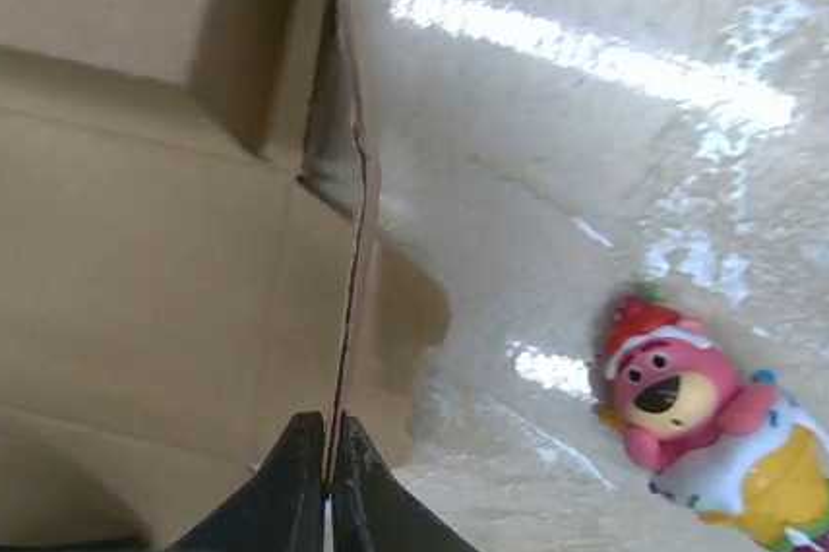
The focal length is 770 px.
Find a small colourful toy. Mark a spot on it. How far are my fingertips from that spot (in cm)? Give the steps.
Where the fingertips would meet: pixel (327, 427), depth: about 14.9 cm
Small colourful toy: pixel (727, 440), depth: about 17.9 cm
Forward = object depth - fingertip depth = 17.9 - 14.9 = 3.0 cm
Right of the fingertips: about 9.4 cm
Down from the fingertips: about 0.7 cm
Distance = sqrt(forward^2 + right^2 + down^2) = sqrt(3.0^2 + 9.4^2 + 0.7^2) = 9.9 cm
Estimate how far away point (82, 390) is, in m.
0.229
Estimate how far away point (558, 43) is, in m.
0.189
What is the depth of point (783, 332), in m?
0.204
